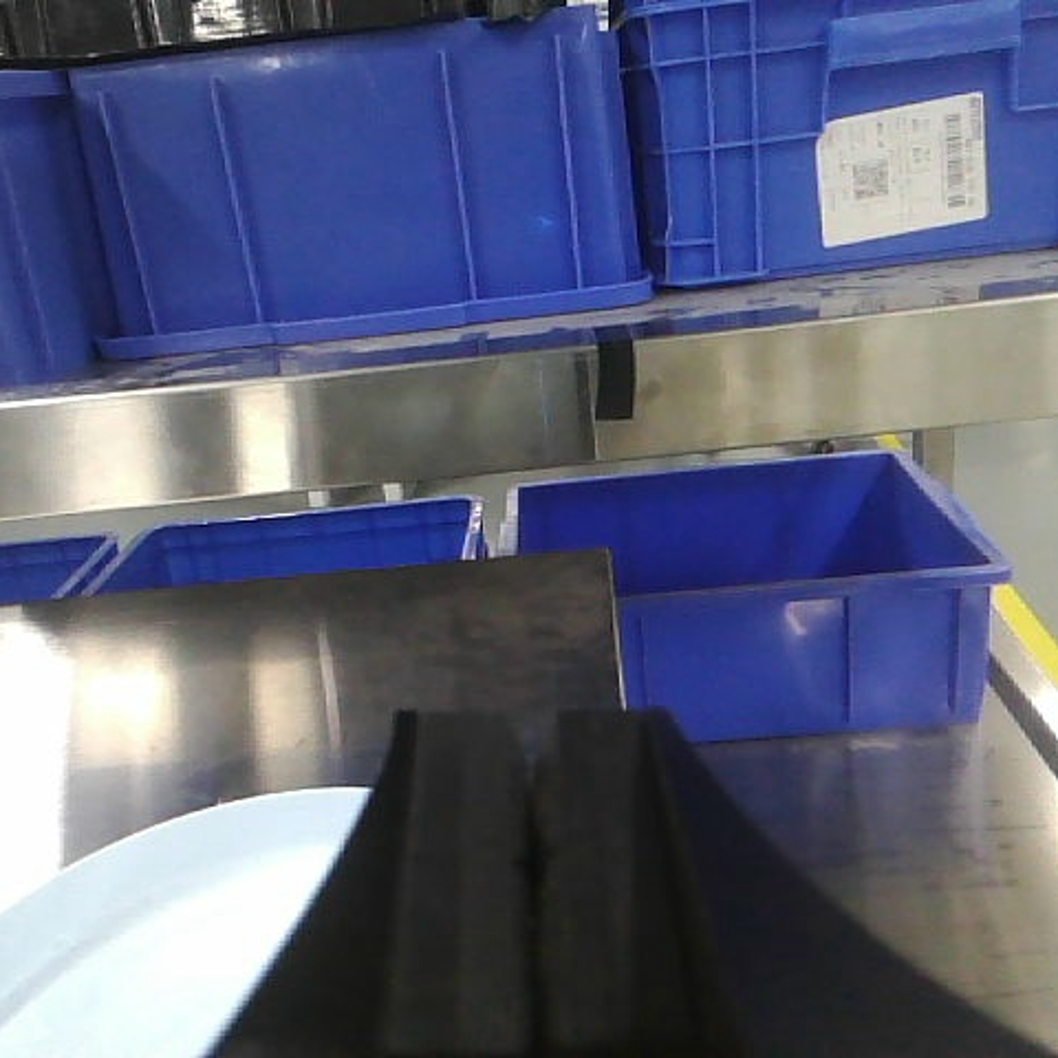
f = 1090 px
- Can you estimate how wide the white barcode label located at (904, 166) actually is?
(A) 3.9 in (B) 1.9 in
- (A)
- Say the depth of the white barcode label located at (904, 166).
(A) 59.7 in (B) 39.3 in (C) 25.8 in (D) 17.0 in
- (C)
